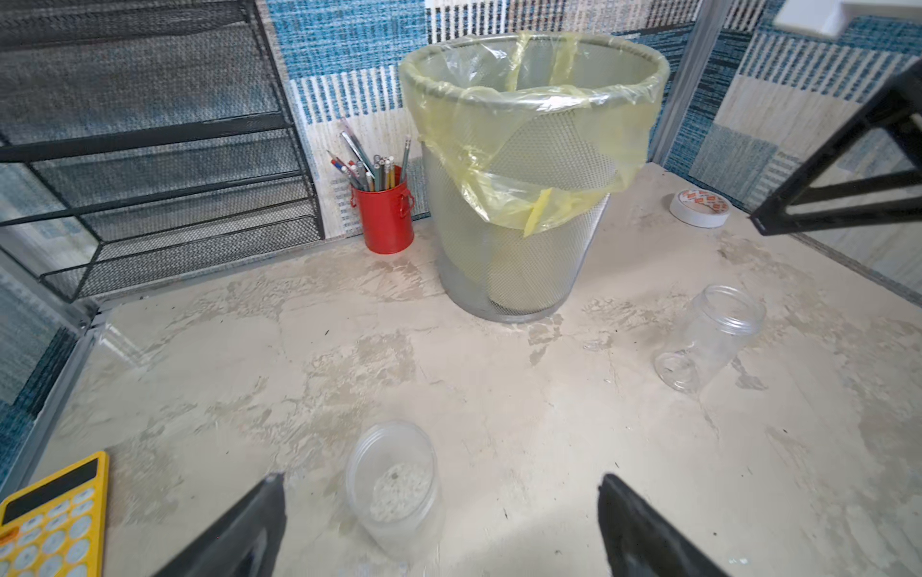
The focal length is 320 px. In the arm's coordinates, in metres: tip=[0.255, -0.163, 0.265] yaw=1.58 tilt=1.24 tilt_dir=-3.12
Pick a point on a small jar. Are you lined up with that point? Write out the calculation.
Small jar: at (721, 319)
Going straight down, the gripper lands at: (459, 563)
Offset right in the picture ≈ 0.262 m
Offset up in the picture ≈ 0.161 m
Picture right, in the arm's axes = (cos(yaw), sin(yaw)) = (cos(1.58), sin(1.58)) = (-0.009, 1.000)
Picture up, in the arm's axes = (-sin(yaw), cos(yaw)) = (-1.000, -0.009)
Move = offset right × picture right + offset up × picture up = 0.262 × (-0.009, 1.000) + 0.161 × (-1.000, -0.009) = (-0.163, 0.261) m
Target = tip + move = (0.255, -0.163) + (-0.163, 0.261) = (0.092, 0.098) m
Distance to move = √((-0.163)² + 0.261²) = 0.308 m
Lined up (within 0.02 m)? 0.308 ≥ 0.02, so no
